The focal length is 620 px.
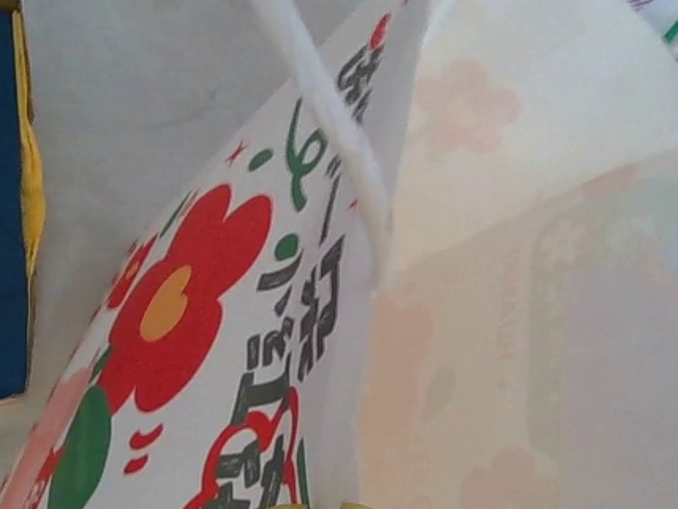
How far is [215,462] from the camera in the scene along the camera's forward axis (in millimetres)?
128

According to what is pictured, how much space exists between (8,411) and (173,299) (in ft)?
0.630

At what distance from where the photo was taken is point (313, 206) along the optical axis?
0.147m

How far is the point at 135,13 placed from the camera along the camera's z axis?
0.416 m

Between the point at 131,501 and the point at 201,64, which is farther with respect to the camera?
the point at 201,64

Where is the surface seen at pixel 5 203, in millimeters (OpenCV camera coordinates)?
(-167, -26, 304)

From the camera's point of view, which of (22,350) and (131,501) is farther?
(22,350)

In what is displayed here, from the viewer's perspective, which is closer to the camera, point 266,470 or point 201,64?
point 266,470

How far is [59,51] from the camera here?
1.250 ft

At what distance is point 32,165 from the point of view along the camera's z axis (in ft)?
1.044

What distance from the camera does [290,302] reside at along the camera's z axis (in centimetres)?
13.3

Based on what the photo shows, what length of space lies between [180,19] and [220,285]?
0.328 meters

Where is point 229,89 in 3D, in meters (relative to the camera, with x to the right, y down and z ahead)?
(-0.076, -0.114, 0.437)

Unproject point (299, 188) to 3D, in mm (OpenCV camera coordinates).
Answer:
(-10, -16, 156)

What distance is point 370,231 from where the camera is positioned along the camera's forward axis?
0.370ft

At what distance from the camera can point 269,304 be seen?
141 mm

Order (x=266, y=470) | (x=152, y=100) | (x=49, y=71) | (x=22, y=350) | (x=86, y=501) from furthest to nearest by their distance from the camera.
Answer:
(x=152, y=100) → (x=49, y=71) → (x=22, y=350) → (x=86, y=501) → (x=266, y=470)

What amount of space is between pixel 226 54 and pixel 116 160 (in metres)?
0.119

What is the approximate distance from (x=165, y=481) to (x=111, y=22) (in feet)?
1.152

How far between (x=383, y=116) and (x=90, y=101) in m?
0.304

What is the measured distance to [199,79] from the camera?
42.6 centimetres

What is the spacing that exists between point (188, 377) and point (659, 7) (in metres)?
0.697

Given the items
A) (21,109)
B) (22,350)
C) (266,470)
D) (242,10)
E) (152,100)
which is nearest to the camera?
(266,470)
